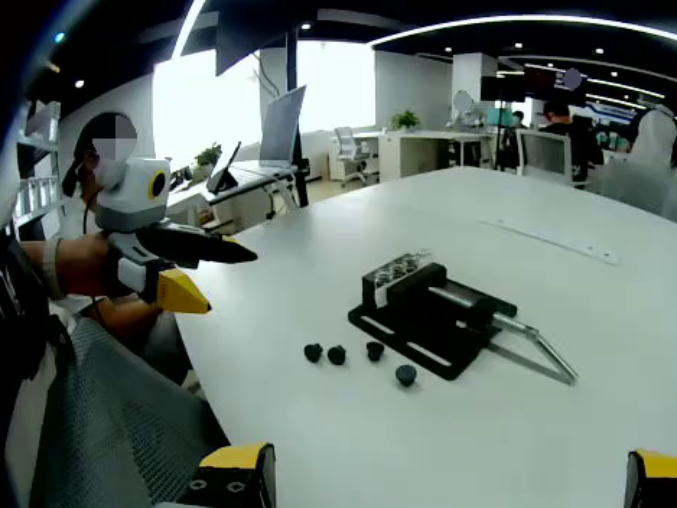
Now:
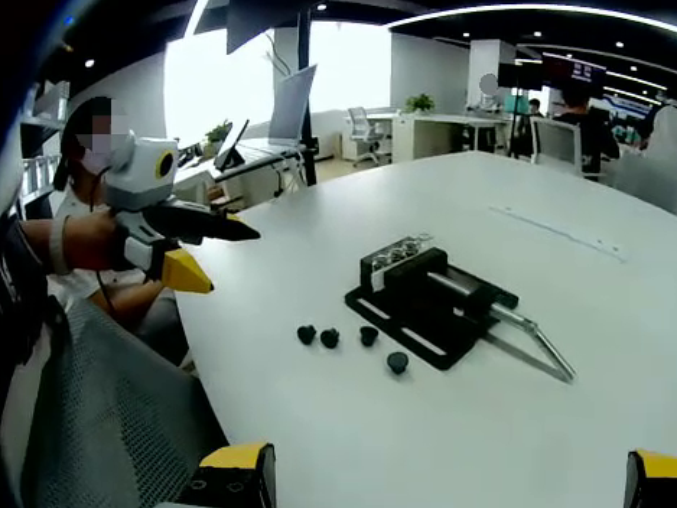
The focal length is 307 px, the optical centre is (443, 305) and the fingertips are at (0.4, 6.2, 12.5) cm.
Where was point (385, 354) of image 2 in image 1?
[393, 368]
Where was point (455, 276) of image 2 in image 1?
[455, 289]
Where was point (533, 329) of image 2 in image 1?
[534, 336]
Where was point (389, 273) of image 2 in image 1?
[391, 289]
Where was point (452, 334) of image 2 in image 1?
[456, 345]
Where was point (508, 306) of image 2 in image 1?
[509, 315]
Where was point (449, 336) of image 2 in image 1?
[453, 348]
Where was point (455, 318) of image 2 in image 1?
[458, 329]
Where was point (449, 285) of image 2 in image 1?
[451, 298]
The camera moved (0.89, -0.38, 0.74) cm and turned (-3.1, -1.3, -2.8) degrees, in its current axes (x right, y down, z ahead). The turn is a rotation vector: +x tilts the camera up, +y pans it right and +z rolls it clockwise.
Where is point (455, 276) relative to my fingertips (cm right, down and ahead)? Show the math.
Same point in image 1: (455, 289)
Lens distortion: small
Without the rotation = (455, 289) rotated by (3.1, 1.3, 2.8) degrees = (463, 273)
Disparity in x = 463 - 455 = 8 px, too small to triangulate
Depth ≈ 33.4 cm
Right of the camera = (x - centre x) × depth / focal length = (455 - 443) × 33.4 / 307 = 1.3 cm
Down from the camera = (y - centre y) × depth / focal length = (276 - 305) × 33.4 / 307 = -3.2 cm
Offset = (right, down, depth) - fingertips = (1.3, -3.2, 33.4) - (0.4, 6.2, 12.5) = (0.9, -9.4, 20.9) cm
Between the fingers? no
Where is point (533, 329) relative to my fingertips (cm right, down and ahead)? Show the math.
Same point in image 1: (534, 336)
Lens distortion: small
Without the rotation = (534, 336) rotated by (3.1, 1.3, 2.8) degrees = (540, 324)
Disparity in x = 540 - 533 = 7 px, too small to triangulate
Depth ≈ 26.9 cm
Right of the camera ≈ 8.1 cm
Down from the camera ≈ 2.2 cm
Offset = (right, down, depth) - fingertips = (8.1, 2.2, 26.9) - (0.4, 6.2, 12.5) = (7.7, -4.0, 14.4) cm
Between the fingers? no
